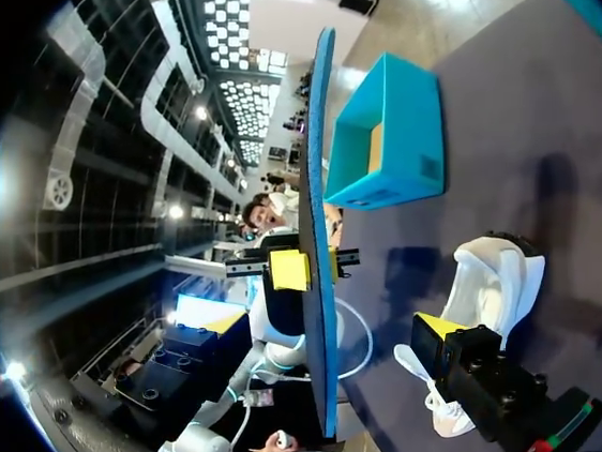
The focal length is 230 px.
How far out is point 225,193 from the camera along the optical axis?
8.207 m

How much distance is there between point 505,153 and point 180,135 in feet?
24.754

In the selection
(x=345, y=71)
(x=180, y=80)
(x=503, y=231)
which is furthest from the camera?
(x=180, y=80)

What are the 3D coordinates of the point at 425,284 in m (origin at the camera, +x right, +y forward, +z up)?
(0.234, 0.369, -0.111)

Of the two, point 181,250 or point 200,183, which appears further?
point 200,183

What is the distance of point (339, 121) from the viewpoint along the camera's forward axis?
69.9 centimetres

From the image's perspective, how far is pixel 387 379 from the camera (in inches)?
16.29

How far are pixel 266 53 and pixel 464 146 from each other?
7.307 m

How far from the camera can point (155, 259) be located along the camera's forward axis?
5927 mm

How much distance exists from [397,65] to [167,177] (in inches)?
282.68

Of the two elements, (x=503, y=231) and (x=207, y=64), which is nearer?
(x=503, y=231)

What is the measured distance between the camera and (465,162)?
299 millimetres

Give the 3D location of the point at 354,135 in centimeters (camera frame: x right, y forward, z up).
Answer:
(17.3, 71.4, 31.2)

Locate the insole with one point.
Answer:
(375, 149)

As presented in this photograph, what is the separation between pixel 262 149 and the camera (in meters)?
7.736

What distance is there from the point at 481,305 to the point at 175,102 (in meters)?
7.436

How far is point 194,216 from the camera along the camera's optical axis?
7665mm

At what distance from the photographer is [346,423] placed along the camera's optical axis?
553mm
